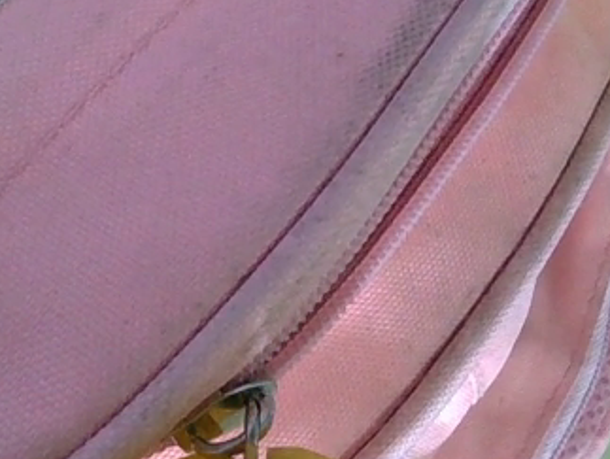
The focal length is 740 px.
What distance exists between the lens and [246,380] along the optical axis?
0.086 meters

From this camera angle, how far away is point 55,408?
0.081 metres

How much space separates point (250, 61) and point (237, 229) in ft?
0.079

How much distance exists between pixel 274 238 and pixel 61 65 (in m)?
0.039

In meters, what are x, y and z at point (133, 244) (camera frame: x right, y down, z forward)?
(-0.021, 0.002, 0.088)

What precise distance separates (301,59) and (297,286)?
3.1 centimetres

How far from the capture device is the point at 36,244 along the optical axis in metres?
0.089

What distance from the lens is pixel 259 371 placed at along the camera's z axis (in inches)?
3.45

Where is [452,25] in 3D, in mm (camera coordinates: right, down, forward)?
(19, -27, 98)

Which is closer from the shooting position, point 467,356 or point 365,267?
point 365,267

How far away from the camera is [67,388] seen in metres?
0.082

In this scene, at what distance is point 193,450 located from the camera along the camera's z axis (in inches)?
3.27

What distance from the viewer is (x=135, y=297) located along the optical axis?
0.086m

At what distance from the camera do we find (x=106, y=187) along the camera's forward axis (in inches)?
3.60

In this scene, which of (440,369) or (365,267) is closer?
(365,267)

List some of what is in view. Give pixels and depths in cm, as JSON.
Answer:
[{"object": "bag", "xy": [110, 97], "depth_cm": 9.6}]

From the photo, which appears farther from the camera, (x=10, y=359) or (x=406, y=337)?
(x=406, y=337)
